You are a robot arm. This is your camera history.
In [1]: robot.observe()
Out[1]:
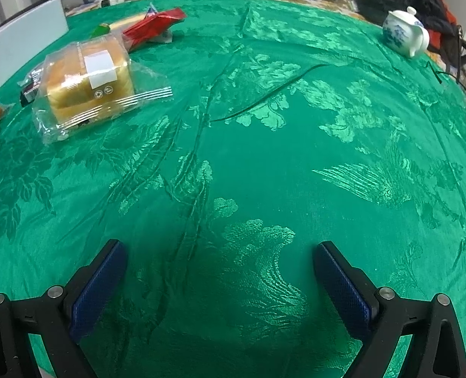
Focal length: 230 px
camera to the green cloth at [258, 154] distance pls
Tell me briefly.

150 millimeters or so.

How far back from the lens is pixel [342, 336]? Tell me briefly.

Roughly 90 millimeters from the viewpoint.

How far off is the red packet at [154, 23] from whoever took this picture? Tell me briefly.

Roughly 216 millimeters.

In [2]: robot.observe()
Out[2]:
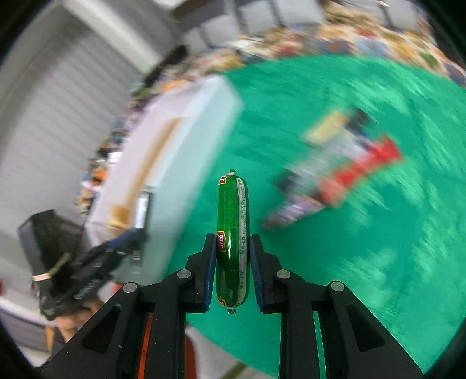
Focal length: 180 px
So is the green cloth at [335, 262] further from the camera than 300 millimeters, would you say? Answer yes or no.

No.

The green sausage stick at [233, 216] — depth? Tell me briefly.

About 120 millimeters.

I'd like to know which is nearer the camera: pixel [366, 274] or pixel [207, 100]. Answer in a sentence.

I'd say pixel [366, 274].

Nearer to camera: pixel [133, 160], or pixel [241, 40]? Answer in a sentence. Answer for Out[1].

The closer one is pixel [133, 160].

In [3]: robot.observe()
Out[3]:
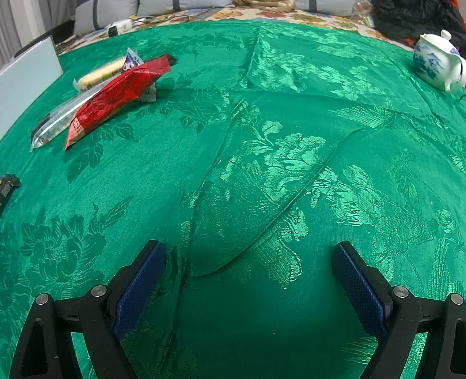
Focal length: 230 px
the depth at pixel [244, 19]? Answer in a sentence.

It's roughly 684 millimeters from the lens.

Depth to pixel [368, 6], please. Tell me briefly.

Depth: 672 millimeters.

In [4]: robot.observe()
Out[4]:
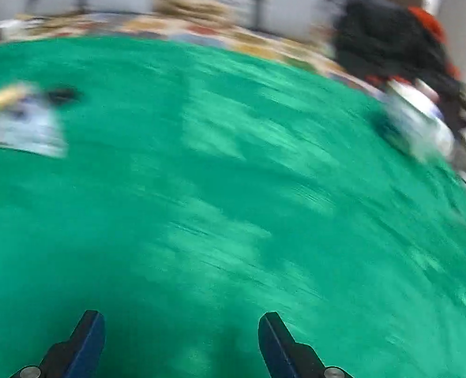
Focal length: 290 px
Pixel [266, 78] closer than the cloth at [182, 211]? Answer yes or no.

No.

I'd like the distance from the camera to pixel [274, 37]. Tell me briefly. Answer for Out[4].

Approximately 1072 millimeters.

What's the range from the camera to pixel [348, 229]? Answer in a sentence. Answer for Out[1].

It's roughly 123 millimeters from the lens.

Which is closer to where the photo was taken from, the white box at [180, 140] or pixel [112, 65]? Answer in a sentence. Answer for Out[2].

The white box at [180, 140] is nearer.

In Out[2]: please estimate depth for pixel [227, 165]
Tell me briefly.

Approximately 358 millimeters.

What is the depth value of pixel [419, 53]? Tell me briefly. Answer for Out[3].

224 millimeters or so.

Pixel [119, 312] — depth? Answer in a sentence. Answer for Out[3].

That's 63 millimeters.

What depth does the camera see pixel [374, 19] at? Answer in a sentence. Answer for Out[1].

Its depth is about 725 millimeters.

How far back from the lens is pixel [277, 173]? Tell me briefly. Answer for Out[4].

242 millimeters, roughly.

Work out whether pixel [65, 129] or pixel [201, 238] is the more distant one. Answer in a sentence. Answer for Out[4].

Pixel [65, 129] is further.

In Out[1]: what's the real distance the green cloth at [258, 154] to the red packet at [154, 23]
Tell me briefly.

roughly 215 millimeters

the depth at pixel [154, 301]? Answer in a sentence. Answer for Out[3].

It's roughly 102 millimeters from the lens.

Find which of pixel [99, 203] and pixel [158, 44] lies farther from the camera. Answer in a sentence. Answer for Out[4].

Pixel [158, 44] is farther.

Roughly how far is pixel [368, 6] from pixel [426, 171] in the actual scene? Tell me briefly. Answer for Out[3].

Approximately 1137 millimeters.

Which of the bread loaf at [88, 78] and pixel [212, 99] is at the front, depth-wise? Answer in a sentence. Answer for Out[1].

The bread loaf at [88, 78] sits closer.

